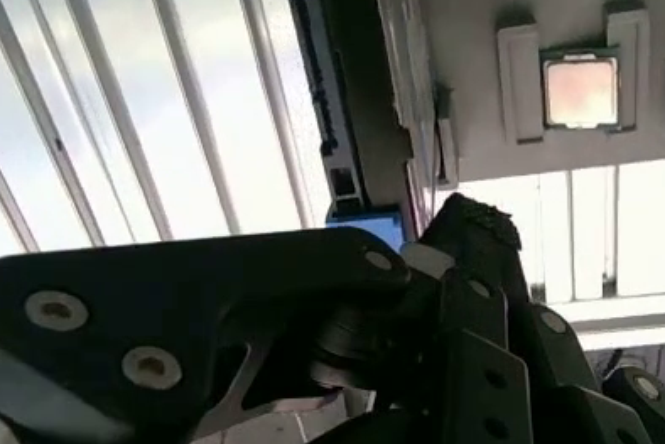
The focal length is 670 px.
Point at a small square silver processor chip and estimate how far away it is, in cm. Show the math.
Location: (579, 80)
Edge pixels: (580, 53), (580, 127)
Span in the image = 127 - 53 = 74 px
Physical span ≈ 3.3 cm
Distance = focal length * physical span / span in the image = 670 * 3.3 / 74 = 29.9 cm
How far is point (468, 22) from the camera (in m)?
0.294
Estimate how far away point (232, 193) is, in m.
0.356
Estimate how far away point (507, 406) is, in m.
0.089
